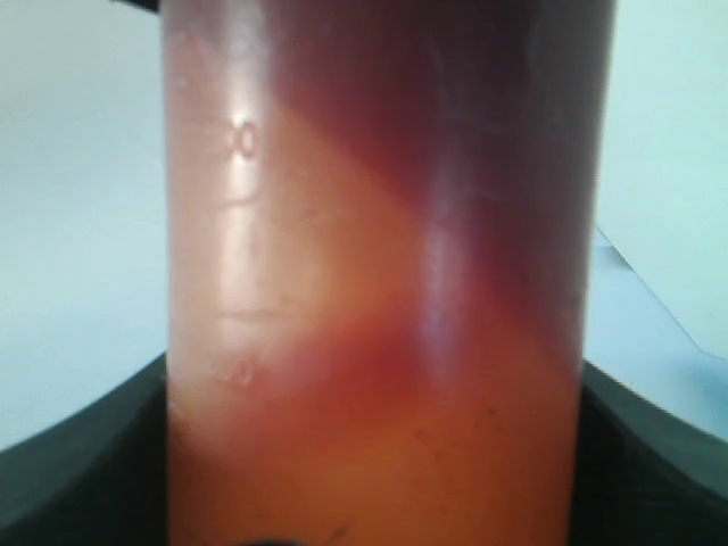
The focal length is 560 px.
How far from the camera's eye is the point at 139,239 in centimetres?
40.1

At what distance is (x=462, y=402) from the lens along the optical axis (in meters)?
0.078

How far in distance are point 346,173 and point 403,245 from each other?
0.012 metres

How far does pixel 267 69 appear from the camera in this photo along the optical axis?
0.235ft

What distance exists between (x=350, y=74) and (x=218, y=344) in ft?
0.137

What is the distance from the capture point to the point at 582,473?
9.4cm

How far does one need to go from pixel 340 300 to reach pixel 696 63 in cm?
34.6

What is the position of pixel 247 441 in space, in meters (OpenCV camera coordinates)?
(-0.016, 0.028, 0.081)

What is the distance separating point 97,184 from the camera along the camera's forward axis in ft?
1.281

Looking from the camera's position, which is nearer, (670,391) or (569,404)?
(569,404)

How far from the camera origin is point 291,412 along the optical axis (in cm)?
7.8

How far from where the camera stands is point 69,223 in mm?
386

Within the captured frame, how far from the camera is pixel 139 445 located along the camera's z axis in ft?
0.280

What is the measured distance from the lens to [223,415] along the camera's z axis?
8.2 cm

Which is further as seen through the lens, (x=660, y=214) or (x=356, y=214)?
(x=660, y=214)

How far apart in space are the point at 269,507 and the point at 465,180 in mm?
54

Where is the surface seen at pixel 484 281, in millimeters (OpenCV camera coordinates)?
(17, 5, 76)

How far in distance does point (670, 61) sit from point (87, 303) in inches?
16.19

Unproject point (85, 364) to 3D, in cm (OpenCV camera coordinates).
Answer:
(-19.2, 8.1, 39.3)

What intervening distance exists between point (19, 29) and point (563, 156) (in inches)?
15.45
